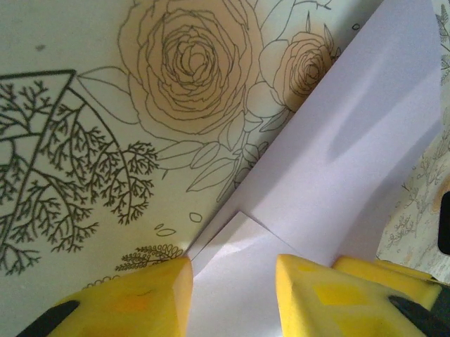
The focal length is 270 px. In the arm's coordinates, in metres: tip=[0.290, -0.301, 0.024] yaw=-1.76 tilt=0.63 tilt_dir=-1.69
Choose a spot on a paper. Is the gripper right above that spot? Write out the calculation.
Paper: at (235, 303)
Spot straight below the gripper: (220, 257)
Error right in the picture ≈ 0.007 m
Error up in the picture ≈ -0.030 m
Picture right, in the arm's axes = (cos(yaw), sin(yaw)) = (cos(-1.76), sin(-1.76)) = (-0.188, -0.982)
Picture up, in the arm's axes = (-sin(yaw), cos(yaw)) = (0.982, -0.188)
Move = error right * picture right + error up * picture up = 0.007 * (-0.188, -0.982) + (-0.030) * (0.982, -0.188) = (-0.031, -0.001) m
New position = tip + move = (0.290, -0.301) + (-0.031, -0.001) = (0.259, -0.302) m
Distance to move = sqrt((-0.031)^2 + (-0.001)^2) = 0.031 m
Lined up (within 0.02 m)? 0.031 >= 0.02, so no
